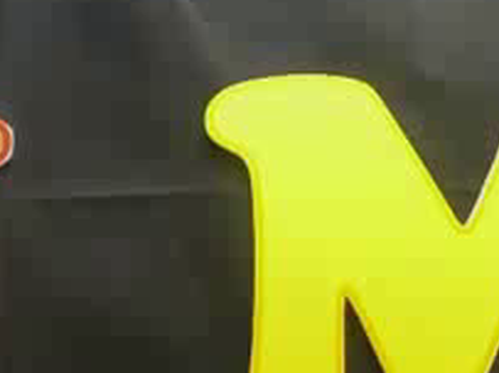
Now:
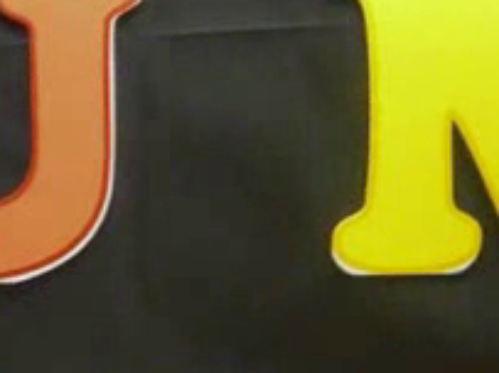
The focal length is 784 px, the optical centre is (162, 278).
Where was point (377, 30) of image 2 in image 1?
[264, 197]
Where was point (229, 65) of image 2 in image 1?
[103, 232]
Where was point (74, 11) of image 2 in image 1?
out of view
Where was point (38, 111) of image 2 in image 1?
out of view
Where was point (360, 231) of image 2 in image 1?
out of view
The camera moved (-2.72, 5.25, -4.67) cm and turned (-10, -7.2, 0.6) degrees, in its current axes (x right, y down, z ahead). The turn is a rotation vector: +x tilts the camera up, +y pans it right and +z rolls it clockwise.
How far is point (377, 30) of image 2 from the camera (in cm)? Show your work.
Same point in image 1: (264, 197)
Lens distortion: too large to triangulate
Depth: about 54.5 cm
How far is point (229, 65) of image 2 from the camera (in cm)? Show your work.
Same point in image 1: (103, 232)
Lens distortion: too large to triangulate
Depth: about 57.9 cm
